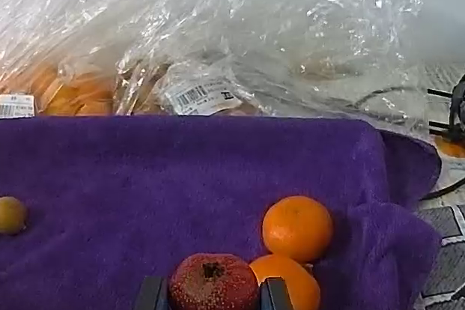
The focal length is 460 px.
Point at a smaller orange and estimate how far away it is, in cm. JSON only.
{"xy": [298, 226], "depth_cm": 24.7}
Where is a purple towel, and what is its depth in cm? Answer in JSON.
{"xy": [123, 195], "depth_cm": 32.2}
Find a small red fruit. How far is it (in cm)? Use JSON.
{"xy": [210, 290], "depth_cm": 11.0}
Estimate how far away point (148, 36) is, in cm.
39.9
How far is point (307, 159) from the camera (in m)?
0.309
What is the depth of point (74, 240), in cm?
29.1
